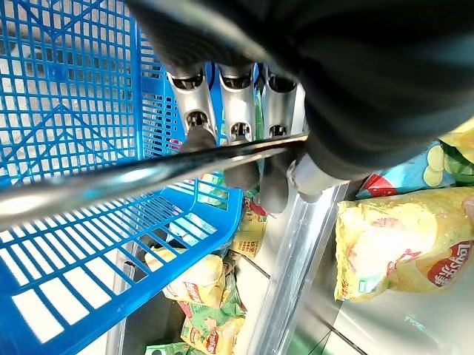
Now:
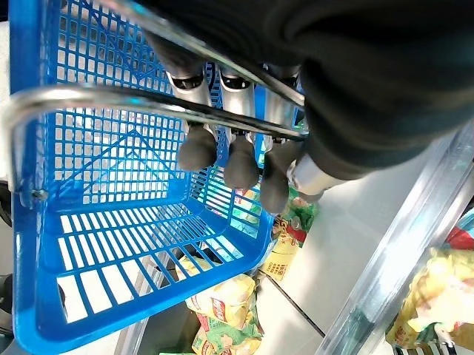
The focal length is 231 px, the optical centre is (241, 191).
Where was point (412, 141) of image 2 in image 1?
on the gripper
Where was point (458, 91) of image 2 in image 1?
on the gripper
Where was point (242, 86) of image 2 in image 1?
on the gripper
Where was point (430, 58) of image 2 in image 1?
on the gripper
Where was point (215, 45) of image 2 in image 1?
on the gripper
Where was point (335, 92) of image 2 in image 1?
on the gripper
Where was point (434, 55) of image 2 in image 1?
on the gripper
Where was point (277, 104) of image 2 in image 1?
on the gripper
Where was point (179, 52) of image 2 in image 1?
on the gripper
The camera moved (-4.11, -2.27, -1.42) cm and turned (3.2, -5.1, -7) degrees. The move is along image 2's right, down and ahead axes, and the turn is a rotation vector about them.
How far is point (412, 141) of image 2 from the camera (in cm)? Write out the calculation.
Match in image 1: it moves with the camera, so can't triangulate
Depth ≈ 6.2 cm
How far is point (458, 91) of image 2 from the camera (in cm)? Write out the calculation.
Match in image 1: it moves with the camera, so can't triangulate
Depth ≈ 4.8 cm
